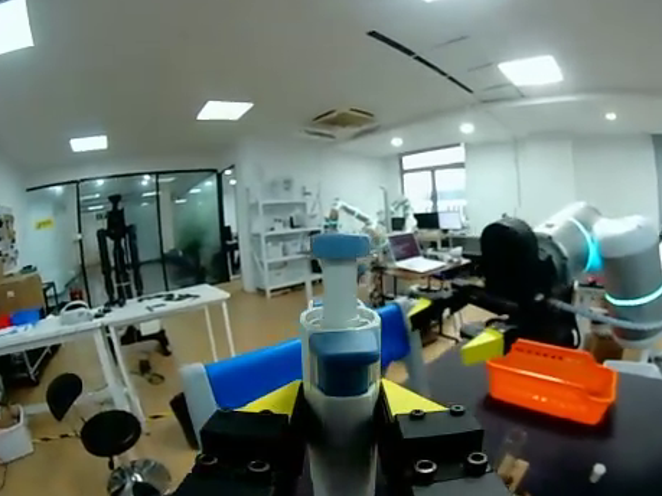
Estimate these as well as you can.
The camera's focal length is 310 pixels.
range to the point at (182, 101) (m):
2.90
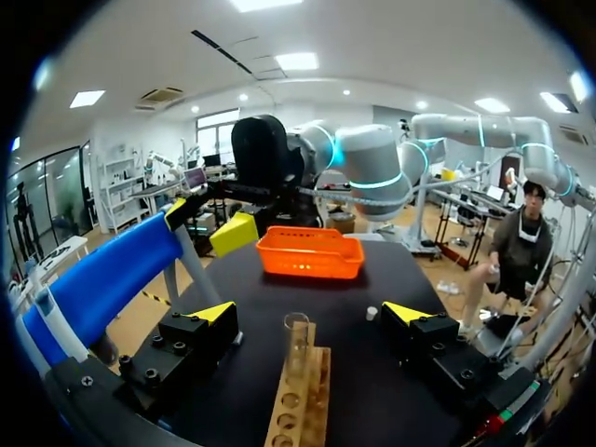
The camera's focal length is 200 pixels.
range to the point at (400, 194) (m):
0.32
